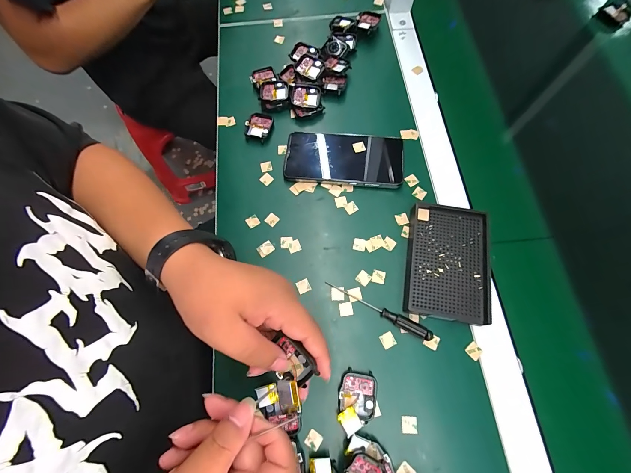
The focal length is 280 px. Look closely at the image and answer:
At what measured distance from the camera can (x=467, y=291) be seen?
32.8 centimetres

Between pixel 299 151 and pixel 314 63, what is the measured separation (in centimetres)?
14.9

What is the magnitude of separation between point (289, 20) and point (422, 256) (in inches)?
18.58

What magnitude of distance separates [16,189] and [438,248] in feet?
1.286

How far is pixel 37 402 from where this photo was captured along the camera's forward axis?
167 millimetres

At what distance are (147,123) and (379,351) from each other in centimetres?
82.7

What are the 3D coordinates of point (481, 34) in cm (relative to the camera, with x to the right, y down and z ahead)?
(83.3, -101.5, 141.5)

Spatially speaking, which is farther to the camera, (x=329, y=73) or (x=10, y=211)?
(x=329, y=73)

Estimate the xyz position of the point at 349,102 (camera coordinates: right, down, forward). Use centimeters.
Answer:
(6.2, -24.5, 51.4)

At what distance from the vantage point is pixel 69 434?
0.182 meters

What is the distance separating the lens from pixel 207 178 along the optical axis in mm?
1080

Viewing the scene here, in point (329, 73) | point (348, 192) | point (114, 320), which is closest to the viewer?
point (114, 320)

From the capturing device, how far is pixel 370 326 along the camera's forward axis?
0.331m

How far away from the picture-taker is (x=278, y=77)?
0.449 metres

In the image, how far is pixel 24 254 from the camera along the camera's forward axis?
18.0 cm

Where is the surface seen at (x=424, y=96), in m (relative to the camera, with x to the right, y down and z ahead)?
(0.179, -0.229, 0.461)

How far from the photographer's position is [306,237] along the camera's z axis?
0.370 metres

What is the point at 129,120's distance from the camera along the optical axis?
81.4 cm

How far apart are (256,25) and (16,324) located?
0.553 m

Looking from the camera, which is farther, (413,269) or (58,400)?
(413,269)

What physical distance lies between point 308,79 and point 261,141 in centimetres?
12.0

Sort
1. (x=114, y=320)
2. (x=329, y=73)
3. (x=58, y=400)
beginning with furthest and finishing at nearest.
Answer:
(x=329, y=73), (x=114, y=320), (x=58, y=400)

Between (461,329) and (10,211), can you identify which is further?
(461,329)
